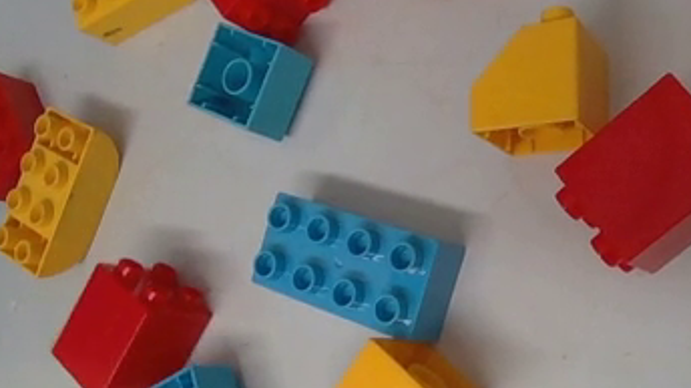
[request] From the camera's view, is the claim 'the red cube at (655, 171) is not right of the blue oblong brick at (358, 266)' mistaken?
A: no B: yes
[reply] B
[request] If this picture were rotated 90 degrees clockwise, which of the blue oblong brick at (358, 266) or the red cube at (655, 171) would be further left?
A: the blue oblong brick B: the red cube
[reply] A
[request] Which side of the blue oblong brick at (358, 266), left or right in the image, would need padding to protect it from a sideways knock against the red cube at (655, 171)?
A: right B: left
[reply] A
